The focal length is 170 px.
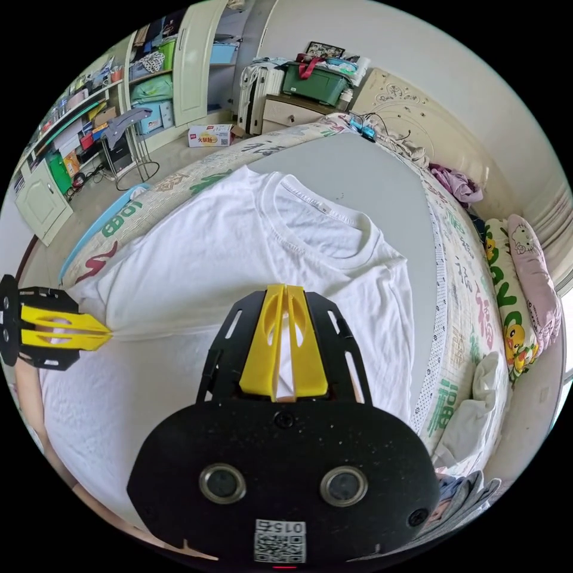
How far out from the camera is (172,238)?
0.185 meters

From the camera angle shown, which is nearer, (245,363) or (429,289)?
(245,363)

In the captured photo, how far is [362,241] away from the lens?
246 millimetres

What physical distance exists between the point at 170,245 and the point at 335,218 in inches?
9.67

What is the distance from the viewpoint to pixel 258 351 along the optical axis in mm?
73

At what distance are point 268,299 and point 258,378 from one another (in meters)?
0.053

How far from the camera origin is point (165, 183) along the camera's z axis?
24.5 cm

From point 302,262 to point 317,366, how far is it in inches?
6.22

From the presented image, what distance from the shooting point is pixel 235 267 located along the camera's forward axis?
0.615 feet

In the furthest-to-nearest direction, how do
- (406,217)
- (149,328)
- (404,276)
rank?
1. (406,217)
2. (404,276)
3. (149,328)

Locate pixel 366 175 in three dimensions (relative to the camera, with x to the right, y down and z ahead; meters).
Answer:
(0.227, -0.326, 0.380)

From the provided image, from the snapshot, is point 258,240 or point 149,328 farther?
point 258,240

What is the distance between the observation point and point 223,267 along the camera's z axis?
0.185 metres

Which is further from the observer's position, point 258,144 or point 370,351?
point 258,144

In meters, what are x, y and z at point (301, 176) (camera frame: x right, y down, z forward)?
(0.030, -0.228, 0.294)

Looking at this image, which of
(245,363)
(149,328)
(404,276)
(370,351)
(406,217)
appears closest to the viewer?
(245,363)

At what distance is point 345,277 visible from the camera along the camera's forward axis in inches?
8.16

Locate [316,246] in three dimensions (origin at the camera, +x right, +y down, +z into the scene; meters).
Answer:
(0.040, -0.060, 0.222)

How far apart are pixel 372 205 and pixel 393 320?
0.840ft

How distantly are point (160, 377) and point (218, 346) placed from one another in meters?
0.122

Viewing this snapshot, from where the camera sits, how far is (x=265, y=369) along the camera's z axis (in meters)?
0.065

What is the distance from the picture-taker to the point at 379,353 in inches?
7.04
